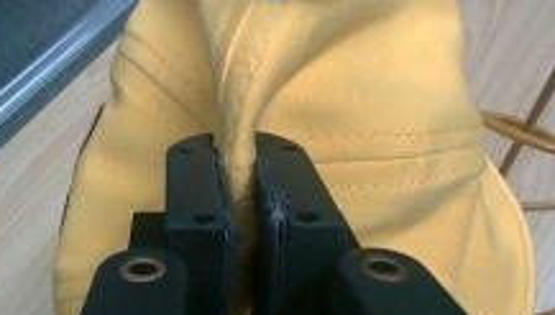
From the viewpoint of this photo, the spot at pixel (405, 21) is 5.9 inches away.
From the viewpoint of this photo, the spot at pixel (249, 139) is 4.3 inches away.
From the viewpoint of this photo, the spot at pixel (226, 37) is 4.6 inches away.
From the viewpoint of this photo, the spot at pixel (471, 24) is 19.6 inches away.
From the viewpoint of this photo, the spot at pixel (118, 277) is 2.7 inches away.
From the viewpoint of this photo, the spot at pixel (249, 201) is 3.9 inches away.
